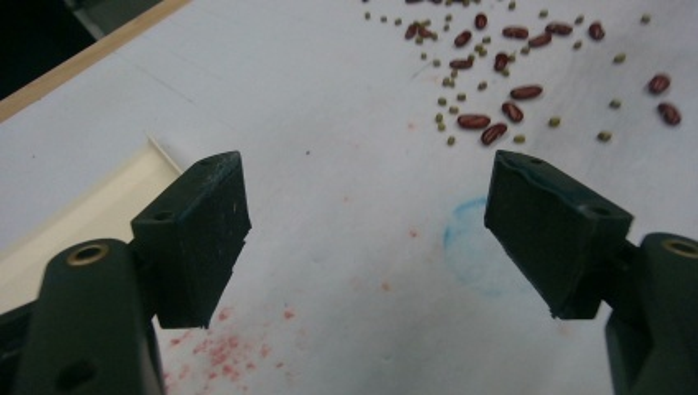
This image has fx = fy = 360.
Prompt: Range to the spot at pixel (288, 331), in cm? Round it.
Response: 16 cm

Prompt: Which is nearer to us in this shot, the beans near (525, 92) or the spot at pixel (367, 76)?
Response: the beans near (525, 92)

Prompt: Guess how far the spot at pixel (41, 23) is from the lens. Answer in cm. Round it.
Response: 127 cm

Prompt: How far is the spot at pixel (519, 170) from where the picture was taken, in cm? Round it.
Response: 10 cm

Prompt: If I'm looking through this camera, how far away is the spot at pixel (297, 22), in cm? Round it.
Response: 31 cm

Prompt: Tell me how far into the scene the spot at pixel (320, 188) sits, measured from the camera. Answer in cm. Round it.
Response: 20 cm

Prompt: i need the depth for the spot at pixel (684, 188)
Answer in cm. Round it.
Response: 16 cm

